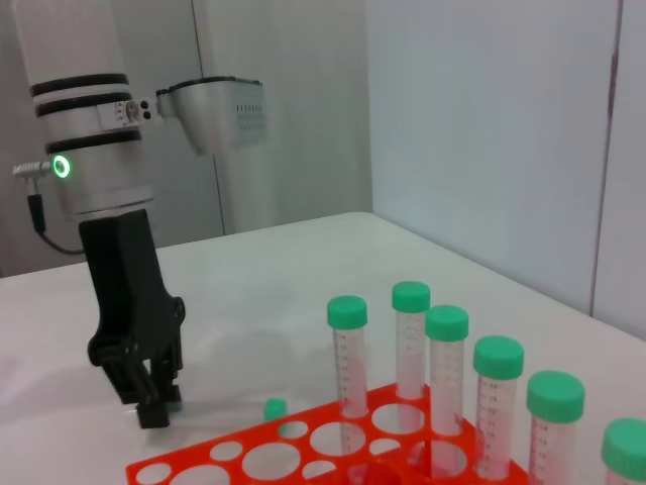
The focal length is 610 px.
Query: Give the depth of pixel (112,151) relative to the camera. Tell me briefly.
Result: The image puts pixel (112,151) at a depth of 363 mm.
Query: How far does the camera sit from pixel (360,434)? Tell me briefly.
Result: The range from the camera to pixel (360,434) is 336 mm.
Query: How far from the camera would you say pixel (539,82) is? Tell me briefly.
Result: Measured from the camera, pixel (539,82) is 580 mm away.
